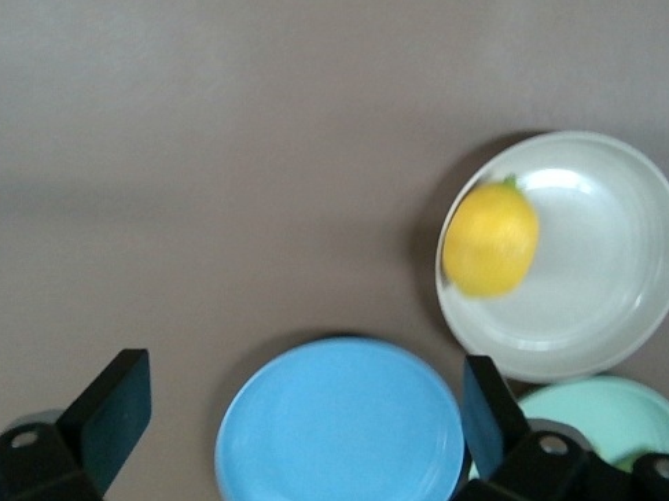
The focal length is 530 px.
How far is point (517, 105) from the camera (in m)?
0.413
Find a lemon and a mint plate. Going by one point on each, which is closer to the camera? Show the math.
Lemon: pixel (491, 239), depth ≈ 36.6 cm
Mint plate: pixel (611, 412), depth ≈ 45.6 cm
Depths: 36.6 < 45.6
Closer to the camera: lemon
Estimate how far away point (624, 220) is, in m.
0.425
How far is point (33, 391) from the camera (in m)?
0.424
